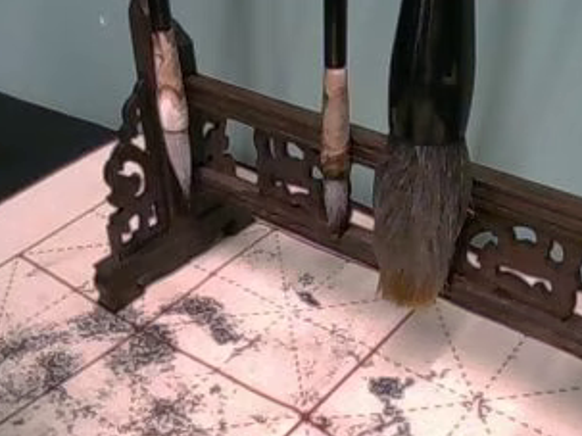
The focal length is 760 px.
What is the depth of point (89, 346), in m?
0.343
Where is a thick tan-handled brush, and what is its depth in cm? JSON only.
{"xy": [421, 198], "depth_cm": 23.2}
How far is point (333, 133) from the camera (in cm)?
26.6
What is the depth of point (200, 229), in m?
0.385
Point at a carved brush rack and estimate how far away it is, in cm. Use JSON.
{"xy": [533, 229], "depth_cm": 24.4}
